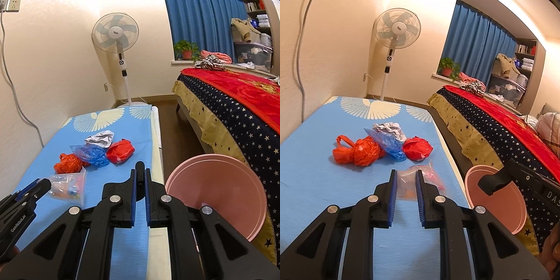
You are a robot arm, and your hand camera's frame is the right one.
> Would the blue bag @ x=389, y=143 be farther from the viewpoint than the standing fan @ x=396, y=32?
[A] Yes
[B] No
B
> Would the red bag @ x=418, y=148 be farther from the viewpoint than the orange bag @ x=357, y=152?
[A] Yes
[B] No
A
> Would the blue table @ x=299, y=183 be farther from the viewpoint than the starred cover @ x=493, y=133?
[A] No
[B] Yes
A
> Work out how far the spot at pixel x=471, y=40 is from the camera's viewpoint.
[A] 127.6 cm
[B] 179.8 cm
B
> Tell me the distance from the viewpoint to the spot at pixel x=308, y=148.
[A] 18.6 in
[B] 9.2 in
B
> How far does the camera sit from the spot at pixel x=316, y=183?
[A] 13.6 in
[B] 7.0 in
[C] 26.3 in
B
